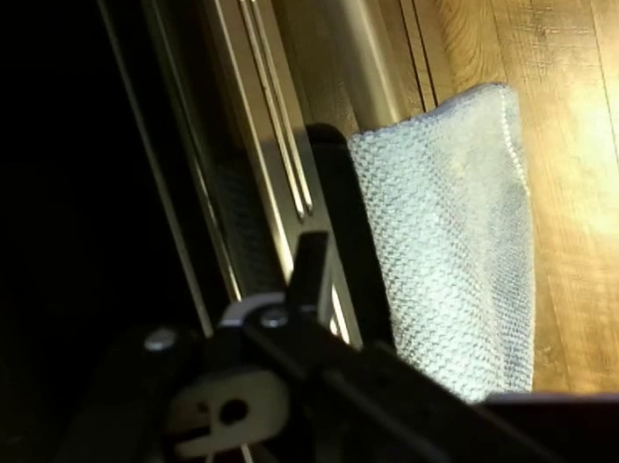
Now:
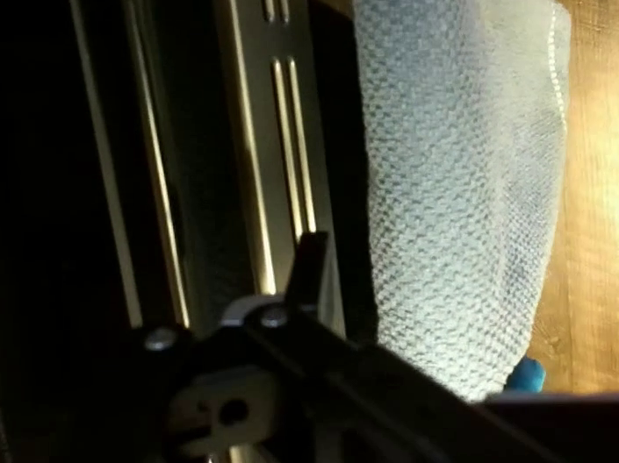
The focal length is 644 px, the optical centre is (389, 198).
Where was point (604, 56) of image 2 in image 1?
[551, 88]
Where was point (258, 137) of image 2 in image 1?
hidden
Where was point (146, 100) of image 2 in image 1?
hidden
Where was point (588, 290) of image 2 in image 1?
[571, 299]
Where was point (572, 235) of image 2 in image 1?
[548, 252]
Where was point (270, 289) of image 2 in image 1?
hidden
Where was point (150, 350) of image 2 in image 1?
on the gripper
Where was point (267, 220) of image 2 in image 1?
hidden
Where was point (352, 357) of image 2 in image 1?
on the gripper
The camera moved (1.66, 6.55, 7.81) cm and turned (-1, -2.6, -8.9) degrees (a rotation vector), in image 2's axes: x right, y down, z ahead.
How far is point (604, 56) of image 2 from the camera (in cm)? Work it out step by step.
Match in image 1: (551, 88)
Lens distortion: small
Corrected for the turn = (551, 88) rotated by (1, 2.6, 8.9) degrees = (599, 104)
Shift in y = 104 - 56 = 48 px
Pixels from centre = 104 - 198 = -94 px
Depth = (focal length * move down - pixels from centre * move ahead) / shift = (644 * 6.55 - (-94) * 7.81) / 48 = (4218.2 - (-734.14)) / 48 = 4952.34 / 48 = 103.2 cm
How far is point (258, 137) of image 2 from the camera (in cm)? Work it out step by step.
Match in image 1: hidden, so can't triangulate
Depth by eye: about 22.7 cm
